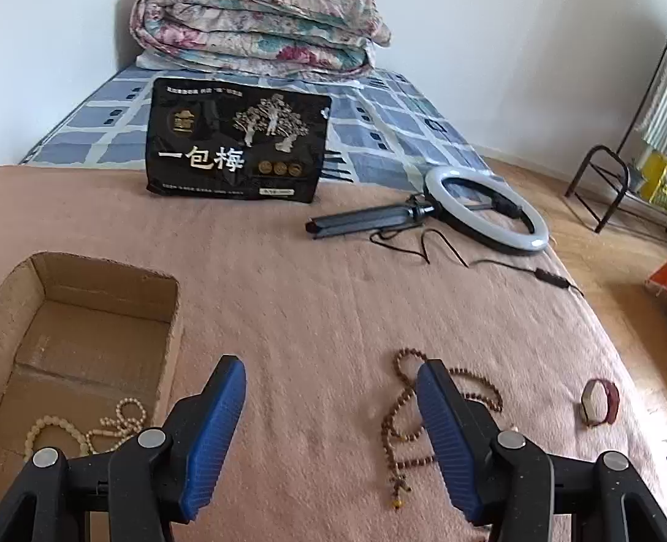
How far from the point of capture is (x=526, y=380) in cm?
38.1

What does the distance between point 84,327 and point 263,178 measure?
0.289 meters

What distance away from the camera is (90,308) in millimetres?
308

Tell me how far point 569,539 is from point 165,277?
0.452 m

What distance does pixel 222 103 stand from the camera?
0.425 meters

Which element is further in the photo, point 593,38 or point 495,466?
point 593,38

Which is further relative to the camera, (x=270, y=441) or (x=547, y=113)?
(x=547, y=113)

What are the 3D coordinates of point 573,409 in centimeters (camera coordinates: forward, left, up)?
(36.4, -28.7, -16.5)

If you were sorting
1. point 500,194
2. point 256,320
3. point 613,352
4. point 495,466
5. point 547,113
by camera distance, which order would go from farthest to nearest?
point 547,113 → point 500,194 → point 613,352 → point 256,320 → point 495,466

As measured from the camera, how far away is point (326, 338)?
367 millimetres

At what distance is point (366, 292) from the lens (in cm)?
42.7

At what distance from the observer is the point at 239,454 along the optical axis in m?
0.263

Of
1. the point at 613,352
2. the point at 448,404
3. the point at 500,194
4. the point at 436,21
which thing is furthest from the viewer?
the point at 436,21

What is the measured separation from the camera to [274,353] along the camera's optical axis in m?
0.340

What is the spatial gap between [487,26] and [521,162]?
0.811 m

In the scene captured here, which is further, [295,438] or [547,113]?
[547,113]

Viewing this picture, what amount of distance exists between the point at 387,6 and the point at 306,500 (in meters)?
1.624

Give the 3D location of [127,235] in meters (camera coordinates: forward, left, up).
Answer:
(0.397, 0.242, 0.041)

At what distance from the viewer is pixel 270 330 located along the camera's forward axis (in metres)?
0.358

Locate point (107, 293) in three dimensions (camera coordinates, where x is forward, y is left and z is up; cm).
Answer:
(30.3, 20.7, -2.1)

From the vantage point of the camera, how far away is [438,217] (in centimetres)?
58.3

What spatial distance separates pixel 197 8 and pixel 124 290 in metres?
0.885

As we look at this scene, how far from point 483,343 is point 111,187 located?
1.700 ft
